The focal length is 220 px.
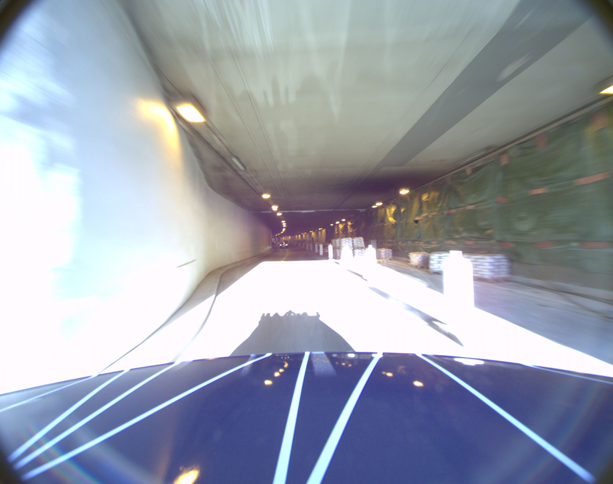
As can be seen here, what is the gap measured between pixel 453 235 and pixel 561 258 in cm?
414

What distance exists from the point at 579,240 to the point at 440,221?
538 cm

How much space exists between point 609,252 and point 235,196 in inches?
537

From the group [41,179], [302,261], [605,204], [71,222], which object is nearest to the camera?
[41,179]

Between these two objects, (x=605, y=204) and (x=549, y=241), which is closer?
(x=605, y=204)

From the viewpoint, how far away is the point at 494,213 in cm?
742

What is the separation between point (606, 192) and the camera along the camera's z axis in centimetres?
466

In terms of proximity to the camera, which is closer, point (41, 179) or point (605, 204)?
point (41, 179)

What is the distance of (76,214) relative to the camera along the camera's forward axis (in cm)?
220

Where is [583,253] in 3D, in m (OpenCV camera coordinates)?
(6.46, 0.21, 5.05)

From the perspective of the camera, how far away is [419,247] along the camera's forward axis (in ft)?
40.4

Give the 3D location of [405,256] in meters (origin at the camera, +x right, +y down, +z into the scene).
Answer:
(6.38, 0.80, 13.97)

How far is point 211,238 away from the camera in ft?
37.4

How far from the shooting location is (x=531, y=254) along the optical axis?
6.27 metres

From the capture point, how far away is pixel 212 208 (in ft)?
38.4

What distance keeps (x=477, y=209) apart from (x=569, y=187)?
285cm

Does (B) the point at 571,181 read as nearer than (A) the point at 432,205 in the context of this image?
Yes

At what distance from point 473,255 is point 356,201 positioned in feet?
29.0

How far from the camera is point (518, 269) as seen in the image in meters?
6.64

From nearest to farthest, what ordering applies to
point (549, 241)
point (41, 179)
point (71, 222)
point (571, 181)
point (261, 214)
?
point (41, 179)
point (71, 222)
point (571, 181)
point (549, 241)
point (261, 214)

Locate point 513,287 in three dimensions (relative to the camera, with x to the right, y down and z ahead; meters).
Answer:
(6.35, 1.33, 6.65)

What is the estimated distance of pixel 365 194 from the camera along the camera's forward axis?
13.3m

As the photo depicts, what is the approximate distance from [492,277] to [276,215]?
19015 mm
